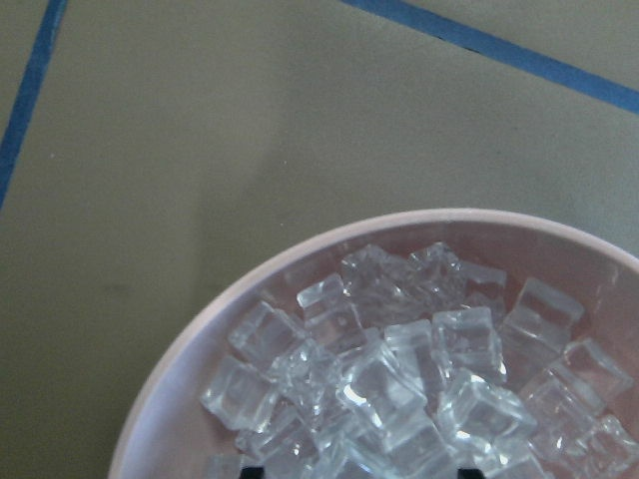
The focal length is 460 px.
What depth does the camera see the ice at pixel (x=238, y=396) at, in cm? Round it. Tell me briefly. The ice at pixel (x=238, y=396) is at a depth of 18 centimetres.
